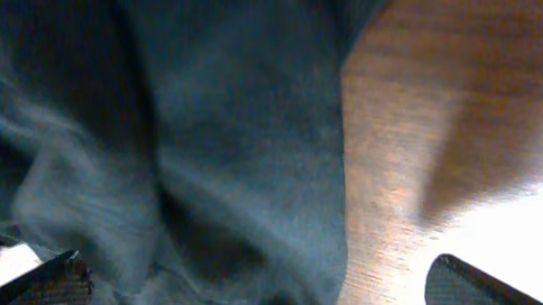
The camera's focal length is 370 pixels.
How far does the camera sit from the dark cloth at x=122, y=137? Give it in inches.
4.6 inches.

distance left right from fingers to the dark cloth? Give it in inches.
1.7 inches left.

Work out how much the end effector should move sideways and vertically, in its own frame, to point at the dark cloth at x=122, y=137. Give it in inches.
1.7 inches left, then 0.9 inches up.

